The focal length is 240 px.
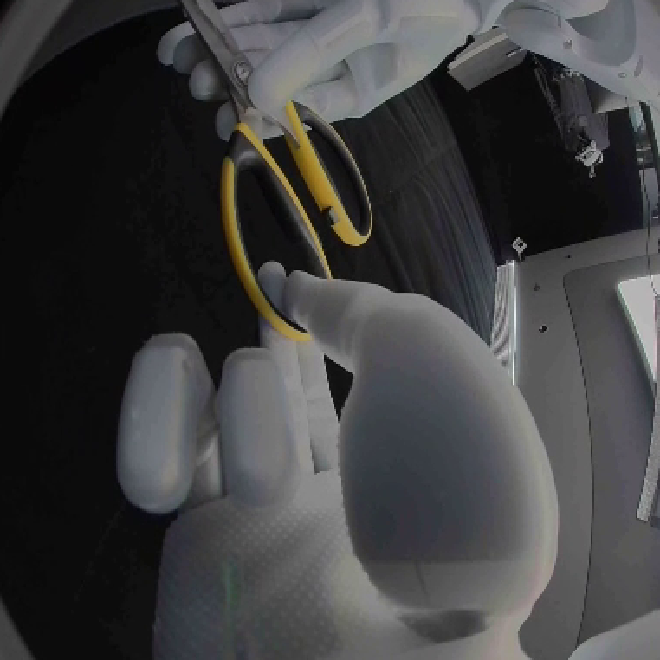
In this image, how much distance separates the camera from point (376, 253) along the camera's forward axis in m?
0.772

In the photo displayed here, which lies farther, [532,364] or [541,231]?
[541,231]

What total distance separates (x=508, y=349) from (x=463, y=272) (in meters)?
0.737

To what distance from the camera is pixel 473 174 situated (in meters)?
2.008

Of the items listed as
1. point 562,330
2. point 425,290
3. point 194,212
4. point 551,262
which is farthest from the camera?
point 551,262

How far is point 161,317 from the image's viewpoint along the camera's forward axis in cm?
35.7

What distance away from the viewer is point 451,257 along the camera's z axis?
4.214 ft

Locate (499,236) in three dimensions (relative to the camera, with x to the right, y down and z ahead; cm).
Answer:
(190.9, -91.3, 216.9)

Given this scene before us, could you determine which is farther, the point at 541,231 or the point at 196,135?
the point at 541,231

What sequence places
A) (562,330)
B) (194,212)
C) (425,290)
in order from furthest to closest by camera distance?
1. (562,330)
2. (425,290)
3. (194,212)

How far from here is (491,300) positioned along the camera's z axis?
192.8cm

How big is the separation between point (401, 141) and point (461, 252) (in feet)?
2.549

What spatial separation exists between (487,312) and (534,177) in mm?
1367

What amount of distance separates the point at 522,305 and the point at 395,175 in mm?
1781

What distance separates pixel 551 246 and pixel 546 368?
151.7 cm

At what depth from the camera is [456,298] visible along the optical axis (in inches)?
49.95

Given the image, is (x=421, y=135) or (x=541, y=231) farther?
(x=541, y=231)

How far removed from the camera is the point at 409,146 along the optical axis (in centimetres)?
107.7

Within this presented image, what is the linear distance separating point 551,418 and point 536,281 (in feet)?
4.469

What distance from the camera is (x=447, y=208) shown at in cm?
134.6

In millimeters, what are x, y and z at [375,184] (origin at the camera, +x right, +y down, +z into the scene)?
(160, -443, 816)

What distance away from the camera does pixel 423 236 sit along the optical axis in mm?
1043

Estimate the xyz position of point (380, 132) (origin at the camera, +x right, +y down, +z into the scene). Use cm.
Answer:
(20.2, -70.7, 89.4)
